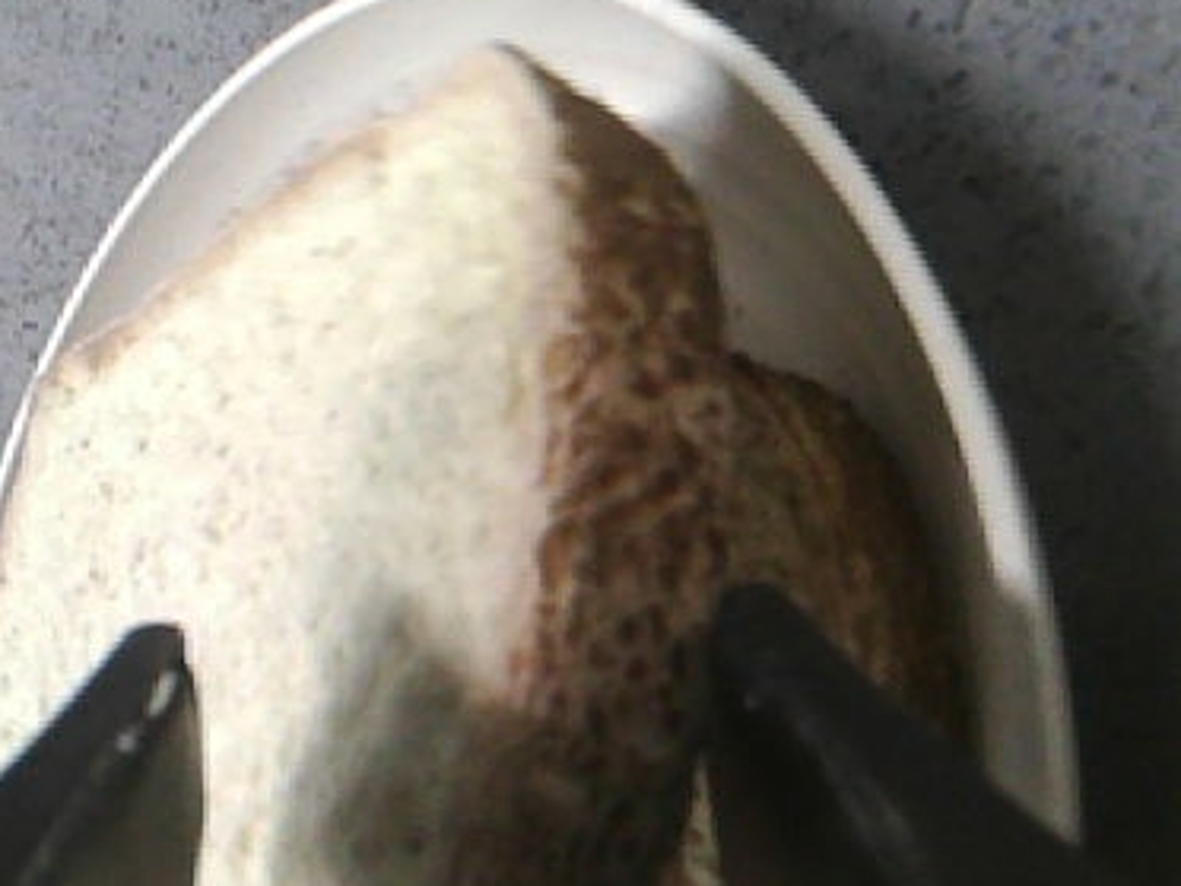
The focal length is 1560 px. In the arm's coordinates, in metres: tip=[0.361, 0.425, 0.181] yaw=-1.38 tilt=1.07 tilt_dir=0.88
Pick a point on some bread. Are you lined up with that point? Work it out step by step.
Bread: pixel (319, 589)
Spot straight below the gripper: (475, 726)
Error right in the image ≈ -0.024 m
Error up in the image ≈ 0.015 m
Image right, in the arm's axes = (cos(yaw), sin(yaw)) = (cos(-1.38), sin(-1.38)) = (0.190, -0.982)
Image up, in the arm's axes = (-sin(yaw), cos(yaw)) = (0.982, 0.190)
Move = error right · image right + error up · image up = -0.024 · (0.190, -0.982) + 0.015 · (0.982, 0.190) = (0.010, 0.026) m
Target = tip + move = (0.361, 0.425) + (0.010, 0.026) = (0.371, 0.451) m
Distance to move = √(0.010² + 0.026²) = 0.028 m
Lined up (within 0.02 m)? 0.028 ≥ 0.02, so no
